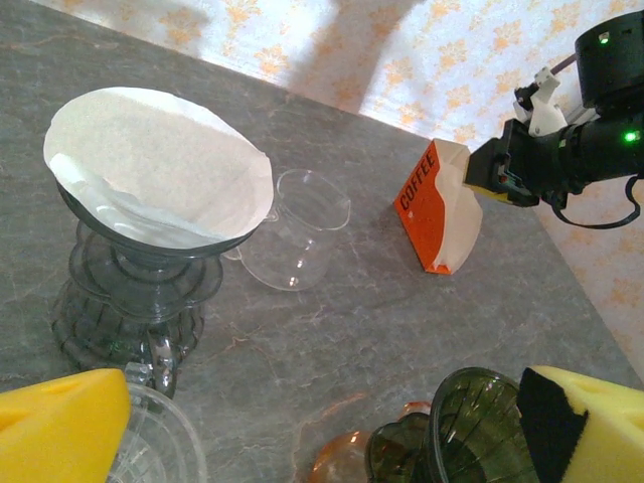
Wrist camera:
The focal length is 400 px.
Along where the gripper points, the separation between its tips and the empty dark green dripper at (473, 428) is 4.3 inches.
Along where the gripper points, the separation between its tips and the white filter at (151, 161) is 6.0 inches.
The up/down move of the end effector in its own frame that lines it up with the white filter at (151, 161) is 0.6 inches up.
To line the gripper up with the white filter at (151, 161), it needs to move 3.9 inches left.
